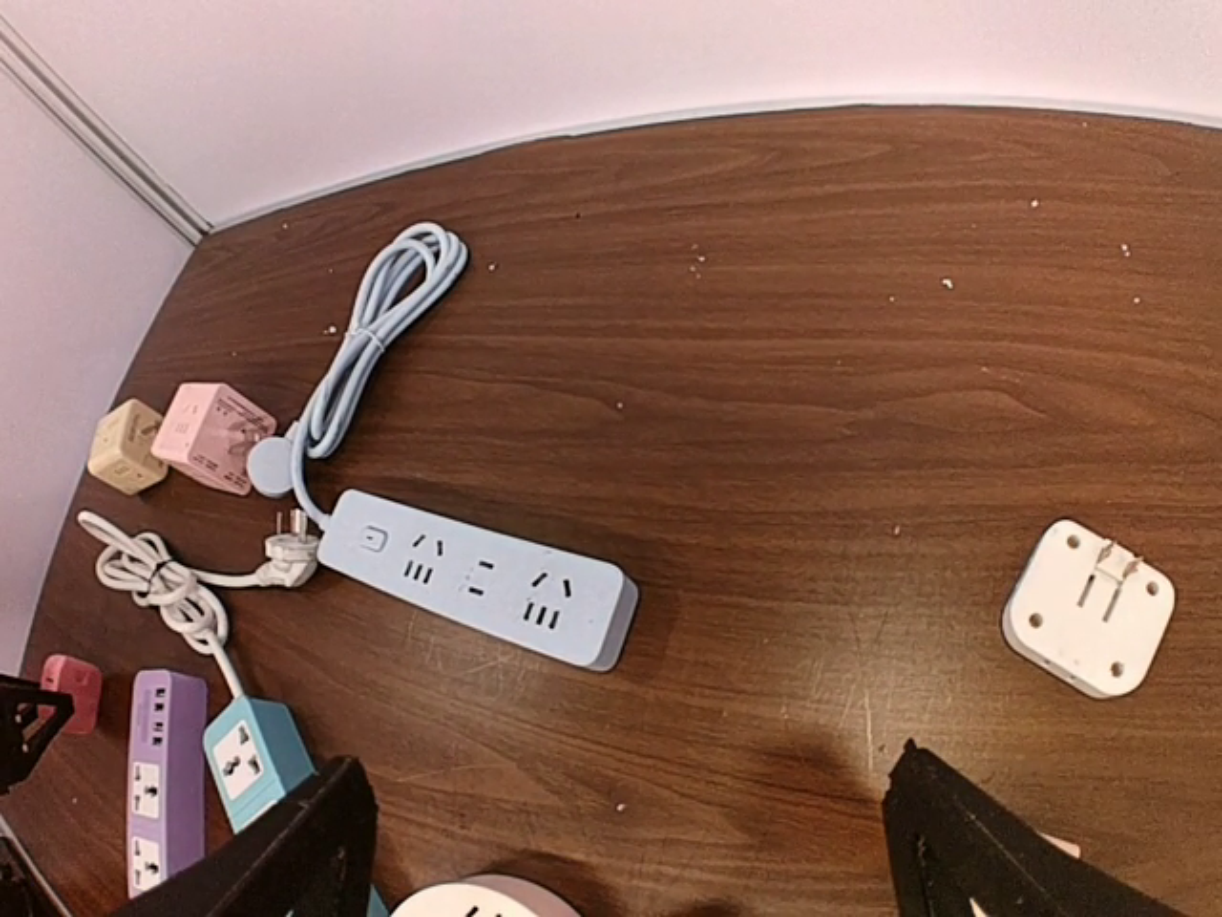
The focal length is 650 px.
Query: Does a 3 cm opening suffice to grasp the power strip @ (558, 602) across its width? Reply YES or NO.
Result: NO
